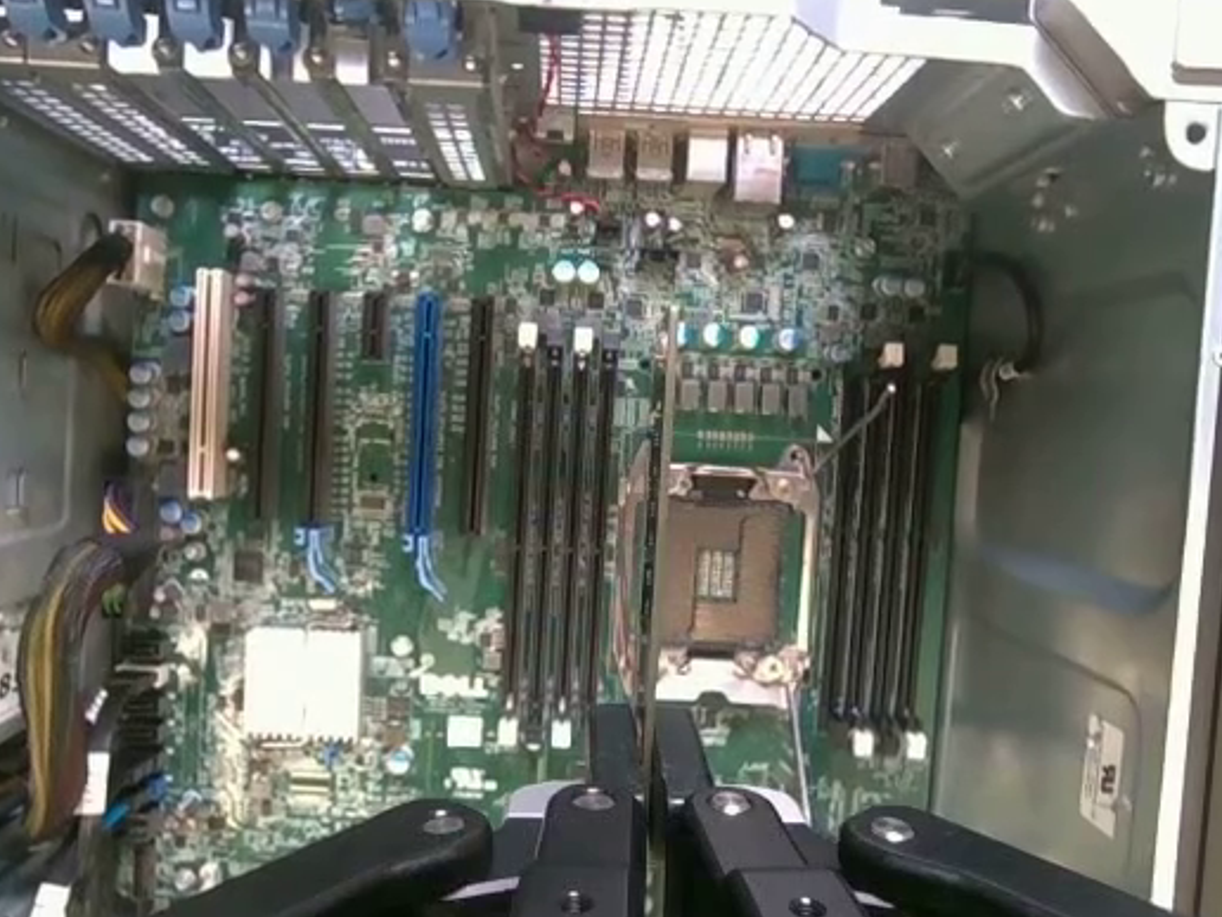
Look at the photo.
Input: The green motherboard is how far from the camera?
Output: The z-distance from the camera to the green motherboard is 35.6 centimetres.
